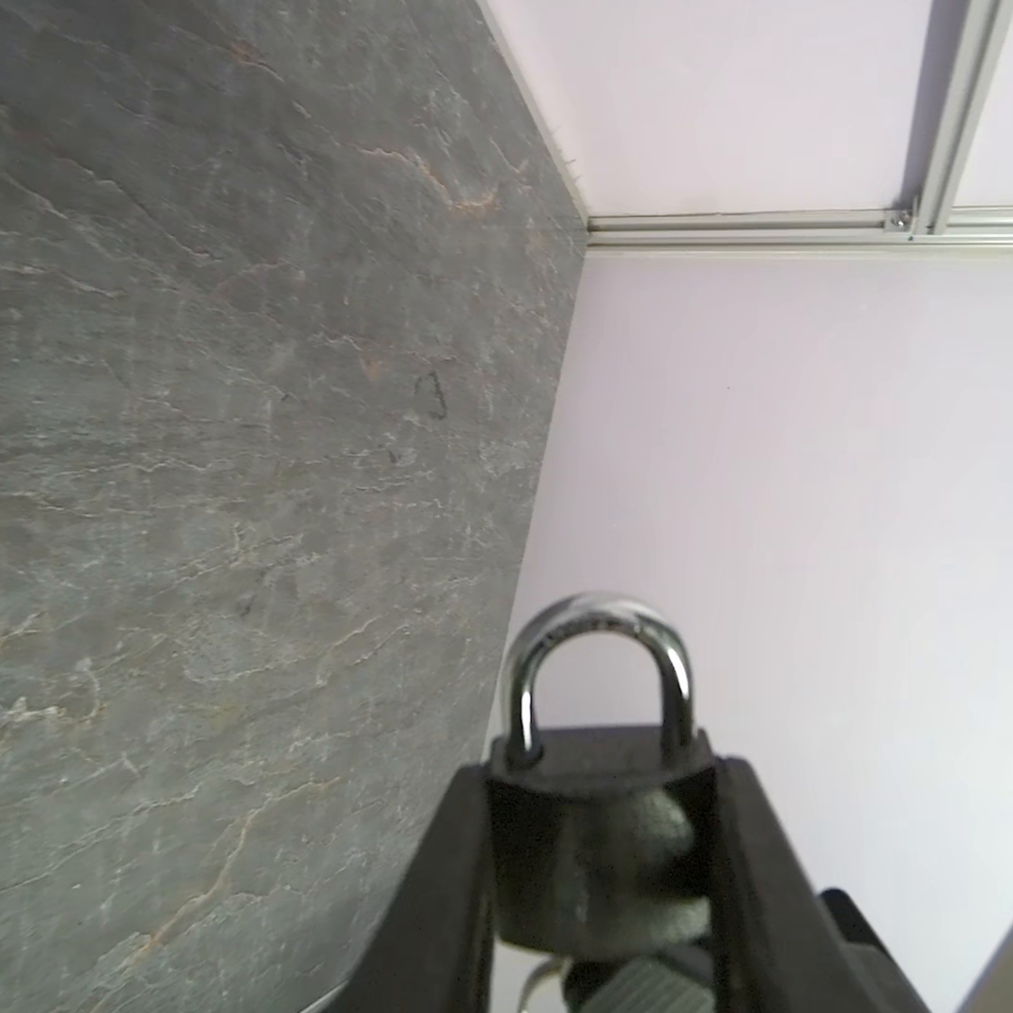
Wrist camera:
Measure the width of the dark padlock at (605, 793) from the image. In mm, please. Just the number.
30

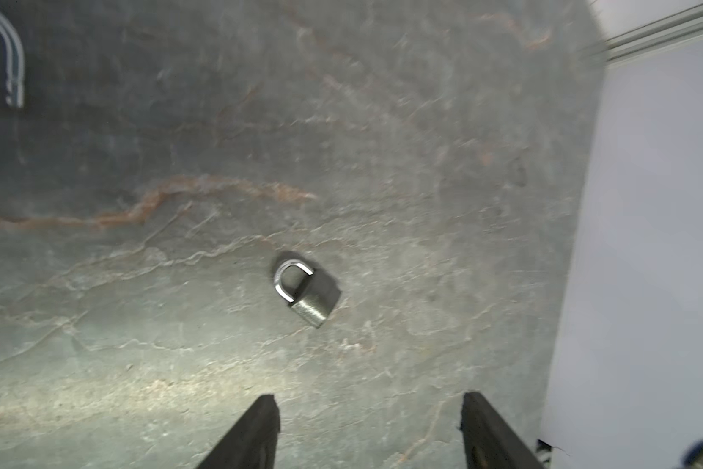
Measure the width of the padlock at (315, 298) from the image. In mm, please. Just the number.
31

